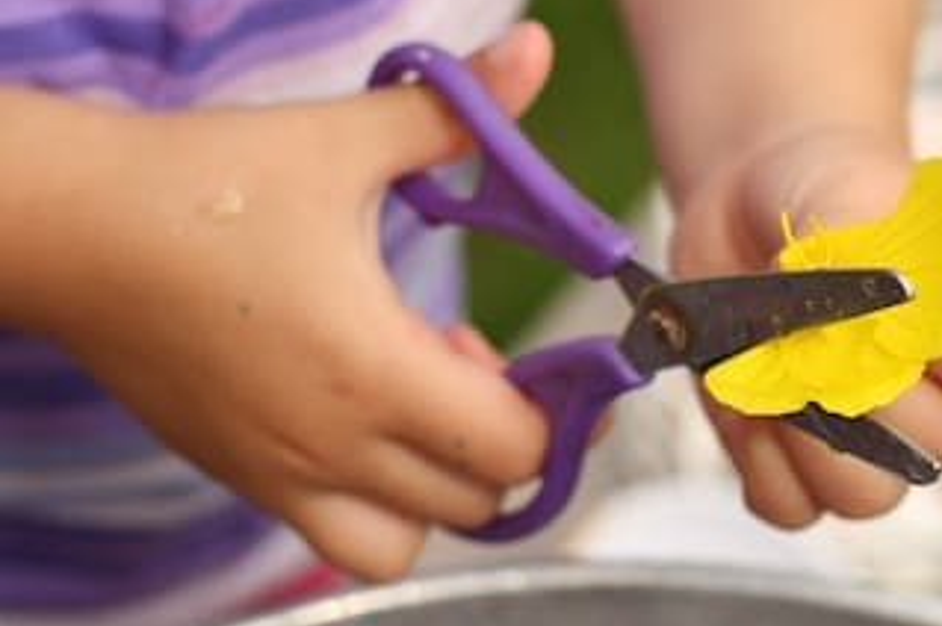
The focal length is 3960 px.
In this photo, of the spot at <695, 302> and the spot at <231, 556>, the one closer to the camera is the spot at <695, 302>.
Going straight from the purple scissors at <654, 296> to the spot at <695, 302> covers 1.3 centimetres.
In this image, the depth of the purple scissors is roughly 69.8 centimetres.
